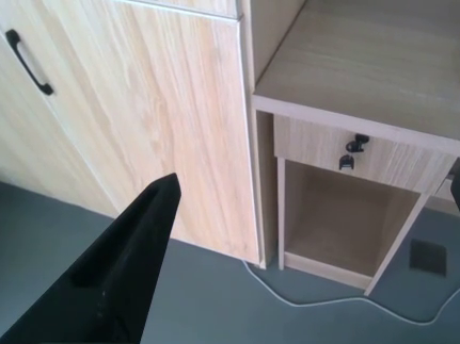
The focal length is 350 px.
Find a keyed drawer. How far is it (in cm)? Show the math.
Position in the image: (401, 165)
Opposite edges: (275, 134), (445, 176)
Span in pixels = √((445 − 275)² + (176 − 134)²) = 175 px
Real span ≈ 28.6 cm
Distance = focal length × real span / span in pixels = 350 × 28.6 / 175 = 57.2 cm
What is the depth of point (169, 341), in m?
0.961
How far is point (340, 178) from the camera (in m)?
1.119
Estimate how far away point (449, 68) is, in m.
0.581
